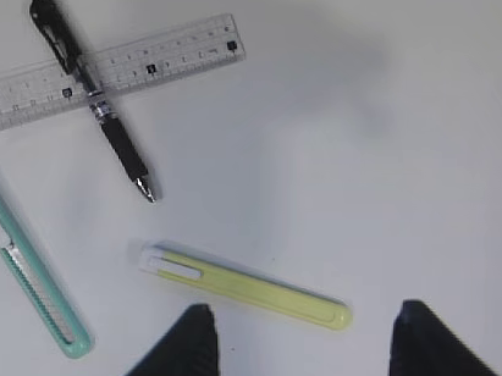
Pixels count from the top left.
The yellow knife at (244, 287) is approximately 1.7 cm in width.
Along its longest axis, the yellow knife at (244, 287) measures 12.9 cm.
